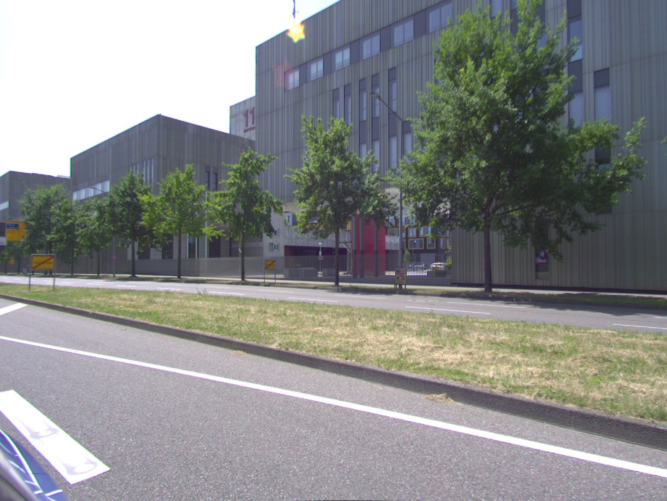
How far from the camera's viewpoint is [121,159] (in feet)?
218

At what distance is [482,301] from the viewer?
17387mm

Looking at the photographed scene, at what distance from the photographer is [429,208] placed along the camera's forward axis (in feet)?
69.5

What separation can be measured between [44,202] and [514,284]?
2665 inches

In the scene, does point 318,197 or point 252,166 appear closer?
point 318,197

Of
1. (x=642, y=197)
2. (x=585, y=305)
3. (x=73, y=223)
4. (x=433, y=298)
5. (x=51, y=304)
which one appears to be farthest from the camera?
(x=73, y=223)

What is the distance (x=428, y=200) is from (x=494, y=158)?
637 centimetres

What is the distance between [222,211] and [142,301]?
19.6 metres

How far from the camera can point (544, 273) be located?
79.8 ft

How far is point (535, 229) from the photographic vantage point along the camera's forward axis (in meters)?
19.8

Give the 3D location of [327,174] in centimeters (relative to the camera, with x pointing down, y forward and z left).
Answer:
(-426, 2411, 36)

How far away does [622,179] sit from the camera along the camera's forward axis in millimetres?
15199

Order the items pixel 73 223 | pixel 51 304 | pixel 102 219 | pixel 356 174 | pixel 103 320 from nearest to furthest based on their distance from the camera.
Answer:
pixel 103 320 → pixel 51 304 → pixel 356 174 → pixel 102 219 → pixel 73 223

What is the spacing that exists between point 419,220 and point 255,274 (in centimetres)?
2458

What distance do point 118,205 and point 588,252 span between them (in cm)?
4211

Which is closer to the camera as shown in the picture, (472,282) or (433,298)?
(433,298)

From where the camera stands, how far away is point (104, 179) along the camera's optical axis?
2787 inches

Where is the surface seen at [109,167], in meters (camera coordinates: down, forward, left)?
(-13.19, 69.64, 36.64)

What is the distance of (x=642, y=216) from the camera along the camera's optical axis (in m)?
20.9

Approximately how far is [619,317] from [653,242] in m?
12.7

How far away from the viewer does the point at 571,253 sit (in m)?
23.1

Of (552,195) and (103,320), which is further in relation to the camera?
(552,195)

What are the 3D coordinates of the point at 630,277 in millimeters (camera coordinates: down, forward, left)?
(1365, 21206, -15591)
